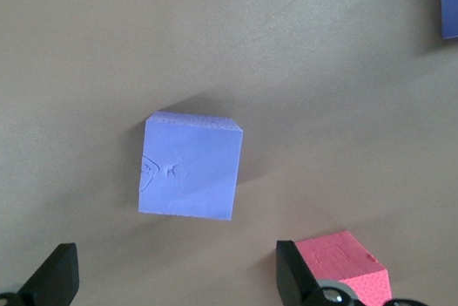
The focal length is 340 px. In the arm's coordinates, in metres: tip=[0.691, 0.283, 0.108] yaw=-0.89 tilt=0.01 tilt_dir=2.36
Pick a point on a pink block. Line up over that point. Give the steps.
Pink block: at (335, 256)
Spot straight below the gripper: (182, 209)
Error right in the image ≈ 0.112 m
Error up in the image ≈ -0.049 m
Image right, in the arm's axes = (cos(yaw), sin(yaw)) = (cos(-0.89), sin(-0.89)) = (0.629, -0.777)
Image up, in the arm's axes = (-sin(yaw), cos(yaw)) = (0.777, 0.629)
Move = error right × image right + error up × image up = 0.112 × (0.629, -0.777) + (-0.049) × (0.777, 0.629) = (0.032, -0.118) m
Goal = tip + move = (0.691, 0.283) + (0.032, -0.118) = (0.723, 0.165) m
Length of the move = √(0.032² + (-0.118)²) = 0.122 m
Lined up before the move (within 0.02 m)? 0.122 ≥ 0.02, so no
